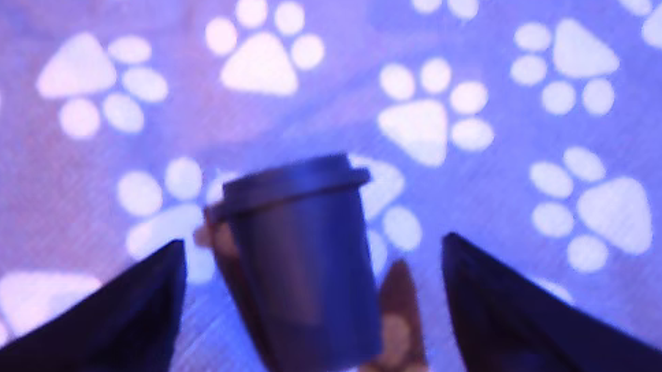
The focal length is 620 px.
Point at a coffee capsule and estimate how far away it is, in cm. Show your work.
Location: (305, 266)
Endpoints: (281, 166), (338, 370)
Size in the image = √((338 - 281)² + (370 - 166)²) = 212 px
Physical size ≈ 4.1 cm
Distance from the camera = focal length × physical size / size in the image = 620 × 4.1 / 212 = 12.0 cm
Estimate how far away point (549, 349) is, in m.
0.08
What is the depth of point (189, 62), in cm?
16.5
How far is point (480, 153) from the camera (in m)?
0.16
